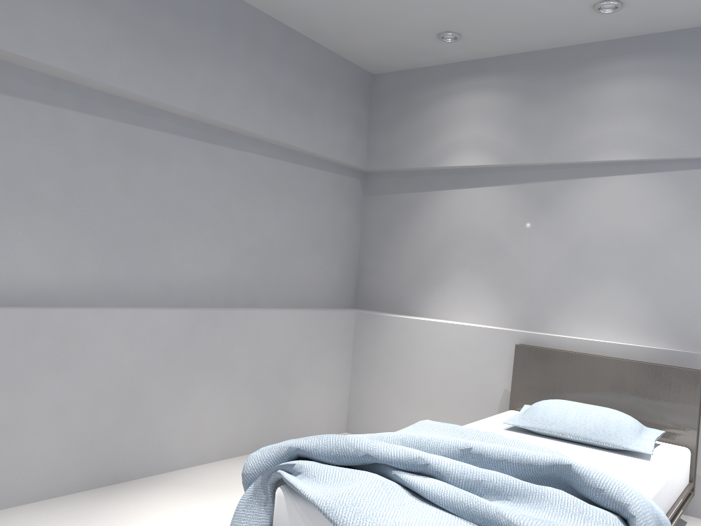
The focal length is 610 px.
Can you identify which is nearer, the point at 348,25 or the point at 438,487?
the point at 438,487

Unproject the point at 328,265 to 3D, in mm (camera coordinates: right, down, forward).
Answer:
(-168, 18, 4587)

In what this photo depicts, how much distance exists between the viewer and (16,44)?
8.52ft

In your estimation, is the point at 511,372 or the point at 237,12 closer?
the point at 237,12

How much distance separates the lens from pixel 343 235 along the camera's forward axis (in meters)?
4.72

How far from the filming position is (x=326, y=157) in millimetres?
4380

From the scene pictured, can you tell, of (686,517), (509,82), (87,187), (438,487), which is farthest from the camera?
(509,82)

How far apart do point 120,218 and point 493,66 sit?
2654 millimetres

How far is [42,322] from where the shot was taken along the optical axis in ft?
9.21

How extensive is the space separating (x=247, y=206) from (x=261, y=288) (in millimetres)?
558

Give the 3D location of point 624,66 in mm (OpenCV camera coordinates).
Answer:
(1664, -1191, 3685)

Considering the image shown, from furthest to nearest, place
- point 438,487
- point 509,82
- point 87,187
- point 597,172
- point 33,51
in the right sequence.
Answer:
1. point 509,82
2. point 597,172
3. point 87,187
4. point 33,51
5. point 438,487

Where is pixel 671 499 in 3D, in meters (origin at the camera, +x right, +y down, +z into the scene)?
(1.45, 1.07, 2.75)

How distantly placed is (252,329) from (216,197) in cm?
84

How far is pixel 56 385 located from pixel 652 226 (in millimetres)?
3351

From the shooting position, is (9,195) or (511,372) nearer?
(9,195)

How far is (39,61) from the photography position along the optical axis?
8.78ft

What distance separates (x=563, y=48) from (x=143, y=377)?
3.24 meters

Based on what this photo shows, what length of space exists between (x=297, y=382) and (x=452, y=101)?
2258mm

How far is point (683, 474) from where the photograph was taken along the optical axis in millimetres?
2990

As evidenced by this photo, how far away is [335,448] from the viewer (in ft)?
7.17

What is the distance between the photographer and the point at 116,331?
3087mm

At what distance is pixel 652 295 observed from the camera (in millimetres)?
3564
